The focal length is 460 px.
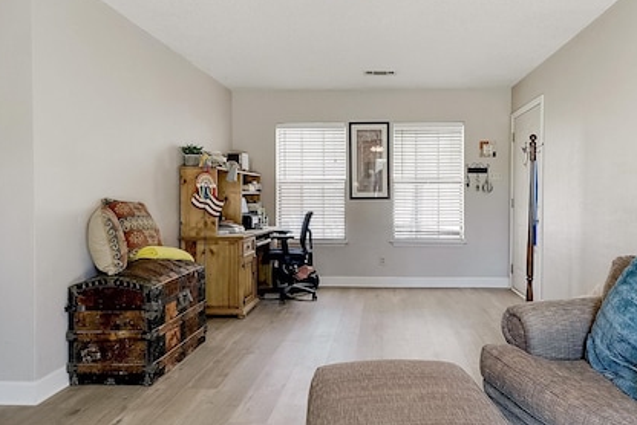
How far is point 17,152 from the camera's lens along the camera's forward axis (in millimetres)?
2863

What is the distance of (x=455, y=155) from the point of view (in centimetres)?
589

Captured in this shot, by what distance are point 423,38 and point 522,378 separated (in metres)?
3.17

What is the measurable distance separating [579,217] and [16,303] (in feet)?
13.2

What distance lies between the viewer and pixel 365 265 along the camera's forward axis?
6.10 m

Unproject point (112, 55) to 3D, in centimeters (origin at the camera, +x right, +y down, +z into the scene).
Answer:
(-150, -116, 361)

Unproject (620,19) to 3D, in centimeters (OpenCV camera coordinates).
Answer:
(212, -136, 300)

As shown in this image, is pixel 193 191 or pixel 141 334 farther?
pixel 193 191

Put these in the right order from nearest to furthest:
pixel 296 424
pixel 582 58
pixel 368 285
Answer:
1. pixel 296 424
2. pixel 582 58
3. pixel 368 285

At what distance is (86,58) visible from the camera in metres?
3.32

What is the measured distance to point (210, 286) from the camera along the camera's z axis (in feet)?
15.4

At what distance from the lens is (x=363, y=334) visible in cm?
396

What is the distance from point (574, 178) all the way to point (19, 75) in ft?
13.3

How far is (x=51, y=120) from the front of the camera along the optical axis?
2984 millimetres

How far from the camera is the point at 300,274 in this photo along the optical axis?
5357 millimetres

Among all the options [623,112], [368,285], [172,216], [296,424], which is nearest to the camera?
[296,424]

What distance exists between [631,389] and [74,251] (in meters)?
3.17

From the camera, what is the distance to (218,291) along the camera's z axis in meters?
4.69

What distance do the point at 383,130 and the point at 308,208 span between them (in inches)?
56.7

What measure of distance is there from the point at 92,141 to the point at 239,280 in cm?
188

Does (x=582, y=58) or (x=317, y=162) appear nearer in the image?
(x=582, y=58)

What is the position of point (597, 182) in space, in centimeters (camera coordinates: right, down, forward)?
(215, -23, 332)
